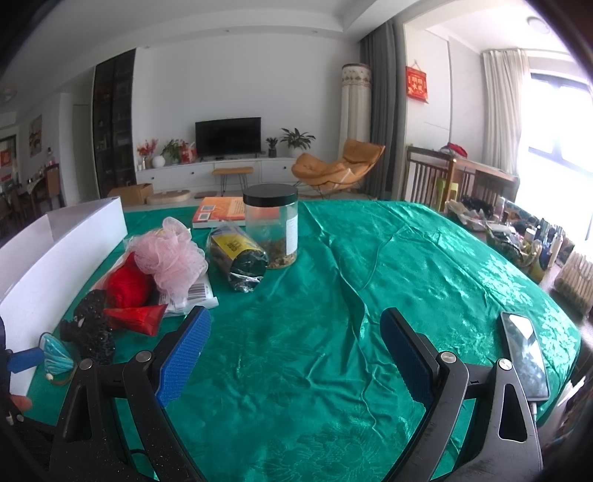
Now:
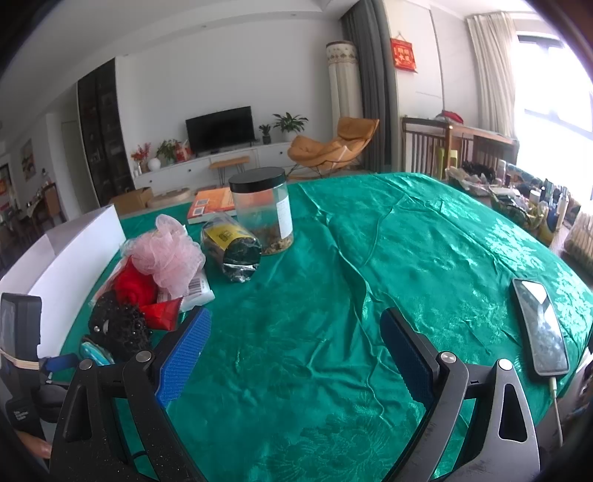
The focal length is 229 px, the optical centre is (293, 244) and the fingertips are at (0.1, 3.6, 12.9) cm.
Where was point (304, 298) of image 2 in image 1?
[304, 314]
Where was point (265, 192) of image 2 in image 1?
[275, 208]
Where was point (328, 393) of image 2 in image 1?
[325, 404]
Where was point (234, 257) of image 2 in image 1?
[241, 268]
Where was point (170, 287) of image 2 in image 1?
[169, 289]
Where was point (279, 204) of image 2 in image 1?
[288, 221]
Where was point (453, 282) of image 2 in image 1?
[444, 311]
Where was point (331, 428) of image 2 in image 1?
[327, 436]
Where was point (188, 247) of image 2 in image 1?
[192, 252]
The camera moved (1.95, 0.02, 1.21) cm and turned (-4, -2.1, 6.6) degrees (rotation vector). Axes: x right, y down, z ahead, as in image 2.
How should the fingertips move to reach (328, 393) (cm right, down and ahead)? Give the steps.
In image 1: (325, 404)
Lens distortion: too large to triangulate
Depth by eye ~ 15.7 cm
Right of the camera ~ 2.9 cm
Down from the camera ~ 12.1 cm
From the fingertips = (right, down, depth) - fingertips = (2.9, 12.1, 15.7) - (0.1, 3.6, 12.9) = (2.8, 8.5, 2.8) cm
Is that point where the fingertips would close? no
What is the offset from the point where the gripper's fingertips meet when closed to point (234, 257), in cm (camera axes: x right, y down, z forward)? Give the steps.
In image 1: (241, 268)
Lens distortion: small
Without the rotation = (241, 268) rotated by (4, 2.1, -6.6) degrees = (252, 257)
Parallax in x = 252 - 234 = 18 px
Pixels from centre = 252 - 293 = -41 px
Depth = (focal length * move right - pixels from centre * move ahead) / parallax = (229 * 1.95 - (-41) * 1.21) / 18 = (446.55 - (-49.61)) / 18 = 496.16 / 18 = 27.6 cm
Right of the camera = (x - centre x) * depth / focal length = (234 - 293) * 27.6 / 229 = -7.1 cm
Down from the camera = (y - centre y) * depth / focal length = (257 - 244) * 27.6 / 229 = 1.6 cm
From the fingertips = (right, down, depth) - fingertips = (-7.1, 1.6, 27.6) - (0.1, 3.6, 12.9) = (-7.2, -2.0, 14.7) cm
Is that point where the fingertips would close? no
